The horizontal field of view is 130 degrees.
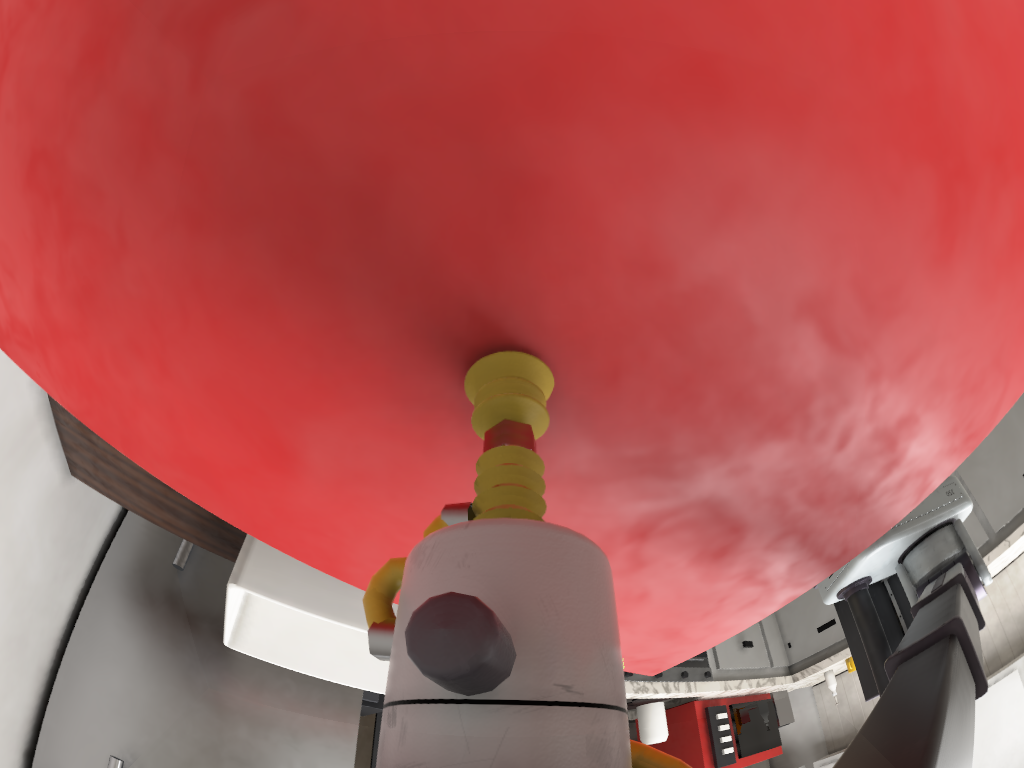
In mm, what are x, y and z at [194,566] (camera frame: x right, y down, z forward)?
(-894, 514, 973)

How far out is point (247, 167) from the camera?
0.304 feet

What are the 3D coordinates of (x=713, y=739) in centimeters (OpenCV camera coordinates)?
(102.3, 180.5, 161.7)

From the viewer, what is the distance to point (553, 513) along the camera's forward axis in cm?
15.3

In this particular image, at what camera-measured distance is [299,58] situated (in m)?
0.08

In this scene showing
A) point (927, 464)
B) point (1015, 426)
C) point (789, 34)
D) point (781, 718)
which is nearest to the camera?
point (789, 34)

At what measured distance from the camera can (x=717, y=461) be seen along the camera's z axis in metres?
0.14

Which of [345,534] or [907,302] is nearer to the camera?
[907,302]

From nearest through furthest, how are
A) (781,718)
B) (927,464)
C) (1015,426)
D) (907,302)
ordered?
(907,302), (927,464), (1015,426), (781,718)

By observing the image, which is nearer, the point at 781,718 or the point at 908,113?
the point at 908,113

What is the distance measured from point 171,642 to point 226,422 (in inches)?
47.51

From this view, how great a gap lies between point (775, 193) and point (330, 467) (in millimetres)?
160

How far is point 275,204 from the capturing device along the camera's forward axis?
0.10 meters

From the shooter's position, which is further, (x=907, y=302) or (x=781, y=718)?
(x=781, y=718)

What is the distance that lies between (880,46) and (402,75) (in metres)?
0.12

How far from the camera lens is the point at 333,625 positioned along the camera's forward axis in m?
0.79

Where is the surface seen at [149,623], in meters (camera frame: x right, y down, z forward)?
(-0.945, 0.624, 0.782)

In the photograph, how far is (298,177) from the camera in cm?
9.5

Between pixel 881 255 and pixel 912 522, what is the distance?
2.882 feet

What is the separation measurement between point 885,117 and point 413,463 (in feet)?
0.58

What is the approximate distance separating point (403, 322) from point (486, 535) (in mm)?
67

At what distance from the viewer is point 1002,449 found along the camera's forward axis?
1.49 m

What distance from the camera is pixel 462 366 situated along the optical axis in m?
0.12
